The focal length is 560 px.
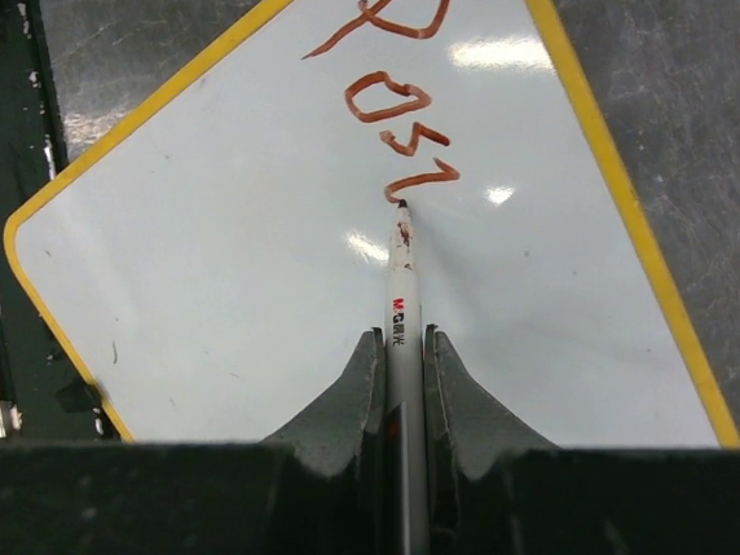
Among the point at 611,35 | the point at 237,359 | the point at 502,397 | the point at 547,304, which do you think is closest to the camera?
the point at 547,304

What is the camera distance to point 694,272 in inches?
15.20

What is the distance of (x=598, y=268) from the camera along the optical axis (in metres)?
0.163

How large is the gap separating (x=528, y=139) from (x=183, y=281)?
0.156m

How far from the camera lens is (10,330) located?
31.9cm

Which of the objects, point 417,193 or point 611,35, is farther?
point 611,35

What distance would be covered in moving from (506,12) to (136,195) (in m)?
0.162

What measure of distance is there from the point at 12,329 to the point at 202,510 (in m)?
0.341

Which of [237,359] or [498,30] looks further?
[237,359]

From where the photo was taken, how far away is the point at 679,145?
0.378m

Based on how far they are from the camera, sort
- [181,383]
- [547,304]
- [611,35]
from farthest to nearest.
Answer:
[611,35], [181,383], [547,304]

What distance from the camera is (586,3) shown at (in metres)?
0.361

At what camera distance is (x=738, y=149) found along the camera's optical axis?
38.6 centimetres

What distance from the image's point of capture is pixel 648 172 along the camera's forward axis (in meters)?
0.375

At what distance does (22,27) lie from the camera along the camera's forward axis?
31.2cm

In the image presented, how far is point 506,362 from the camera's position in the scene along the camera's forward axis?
7.45 inches

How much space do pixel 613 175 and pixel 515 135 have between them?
0.030 m

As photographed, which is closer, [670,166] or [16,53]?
[16,53]

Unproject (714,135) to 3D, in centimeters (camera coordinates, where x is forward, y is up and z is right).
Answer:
(38.2, 10.3, 24.9)

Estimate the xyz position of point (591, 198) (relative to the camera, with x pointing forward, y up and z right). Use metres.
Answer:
(0.156, 0.023, 0.064)

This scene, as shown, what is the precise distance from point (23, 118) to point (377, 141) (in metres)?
0.234

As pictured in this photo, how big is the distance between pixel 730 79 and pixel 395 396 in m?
0.415

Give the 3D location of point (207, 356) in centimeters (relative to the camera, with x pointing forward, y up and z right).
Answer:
(25.5, -3.5, -7.1)
